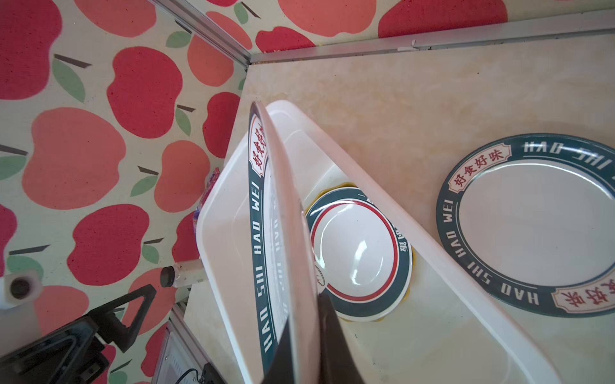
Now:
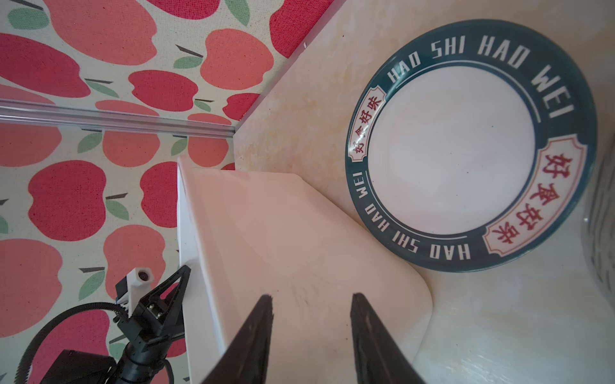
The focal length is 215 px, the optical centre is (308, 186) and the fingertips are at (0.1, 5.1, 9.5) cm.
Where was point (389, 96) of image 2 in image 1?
[513, 158]
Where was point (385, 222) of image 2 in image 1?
[463, 250]
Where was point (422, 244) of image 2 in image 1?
[494, 280]
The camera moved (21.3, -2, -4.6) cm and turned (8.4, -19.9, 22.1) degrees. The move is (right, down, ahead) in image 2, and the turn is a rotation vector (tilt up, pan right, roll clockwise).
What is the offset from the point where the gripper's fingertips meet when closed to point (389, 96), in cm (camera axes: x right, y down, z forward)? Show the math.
Match in image 1: (513, 158)
Lens distortion: small
Without the rotation = (513, 158) rotated by (-8.4, 19.9, -22.1) degrees = (675, 51)
Shift in x = 675 - 389 = 286 px
Pixels from centre = 675 - 308 = 367 px
Depth = (focal length * move right - pixels from centre * move ahead) / shift = (215 * 21.3 - 367 * (-4.6)) / 286 = (4579.5 - (-1688.2)) / 286 = 6267.7 / 286 = 21.9 cm
Right of the camera ~ 8.3 cm
Down from the camera ~ -8.6 cm
From the fingertips = (right, down, depth) - fingertips = (8.3, -8.6, 21.9) - (0.1, 5.1, 9.5) = (8.2, -13.7, 12.4) cm
If I closed now, would that point be between the fingertips? no
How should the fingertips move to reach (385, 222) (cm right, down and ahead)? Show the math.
Match in image 1: (463, 250)
Lens distortion: small
Without the rotation = (463, 250) rotated by (-8.4, 19.9, -22.1) degrees = (667, 207)
Shift in x = 667 - 385 = 282 px
Pixels from centre = 667 - 308 = 359 px
Depth = (focal length * move right - pixels from centre * move ahead) / shift = (215 * 21.3 - 359 * (-4.6)) / 282 = (4579.5 - (-1651.4)) / 282 = 6230.9 / 282 = 22.1 cm
Right of the camera ~ 8.0 cm
Down from the camera ~ 3.4 cm
From the fingertips = (right, down, depth) - fingertips = (8.0, 3.4, 22.1) - (0.1, 5.1, 9.5) = (7.9, -1.7, 12.6) cm
If I closed now, would that point be between the fingertips? no
